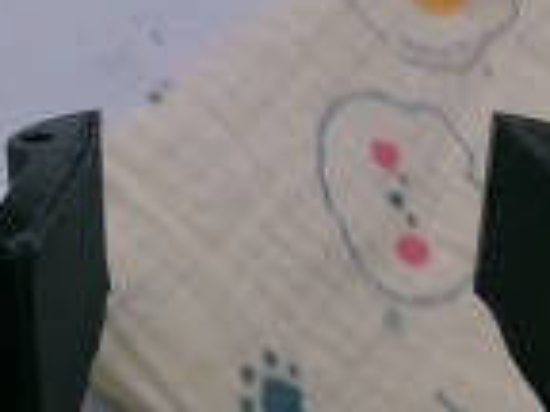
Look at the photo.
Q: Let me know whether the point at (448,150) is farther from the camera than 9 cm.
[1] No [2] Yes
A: [2]
